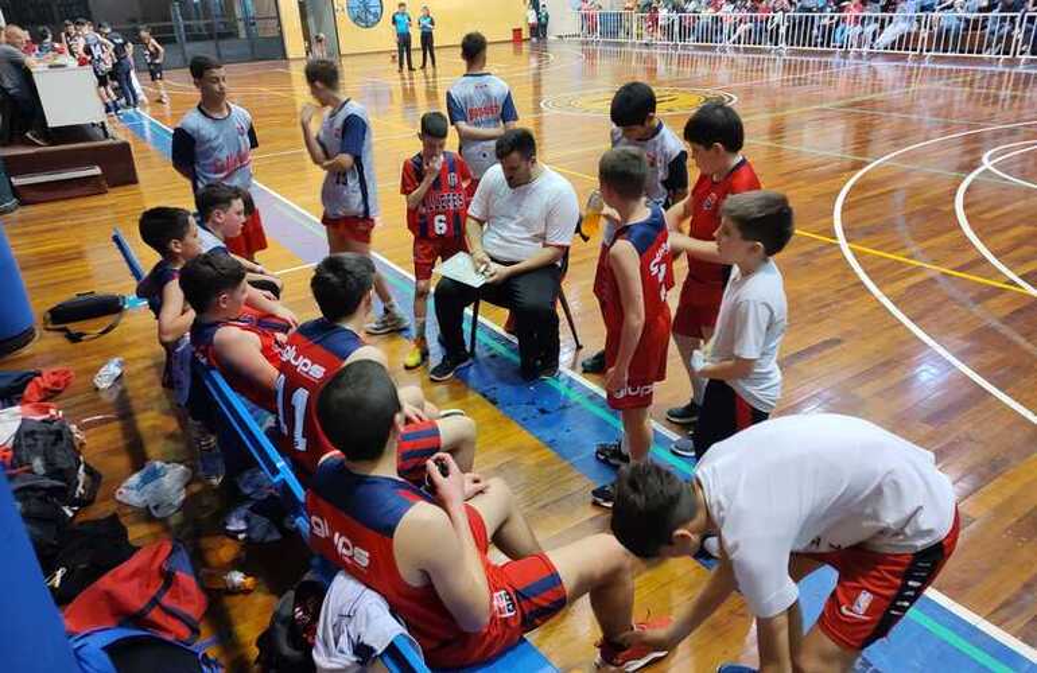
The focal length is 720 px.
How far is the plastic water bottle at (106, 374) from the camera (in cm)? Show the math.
Opposite edges: (95, 387), (123, 360)
Actual size ≈ 25.4 cm
Apparent size = √((123 − 95)² + (387 − 360)²) = 39 px
Depth = focal length × actual size / apparent size = 720 × 25.4 / 39 = 468.9 cm
